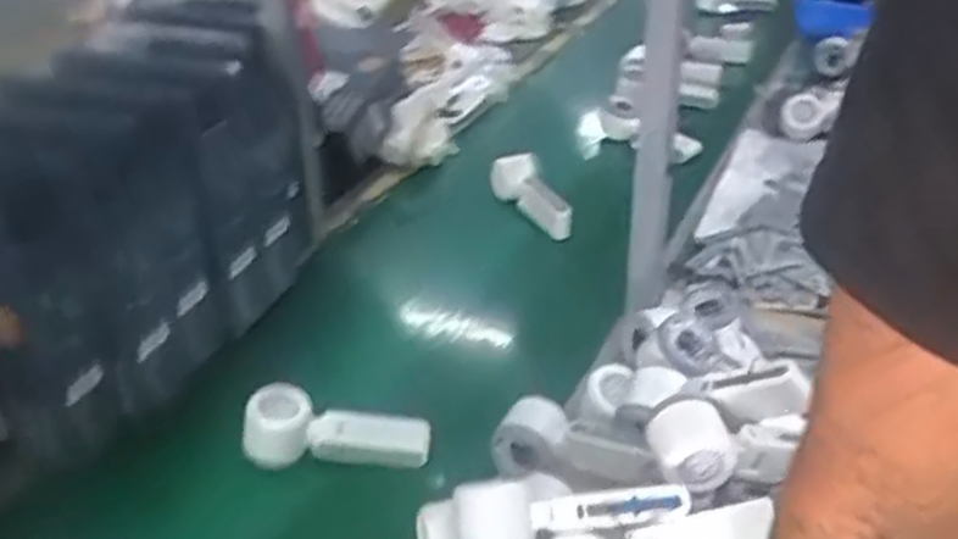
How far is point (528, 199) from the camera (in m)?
1.212
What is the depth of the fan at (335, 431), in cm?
84.7
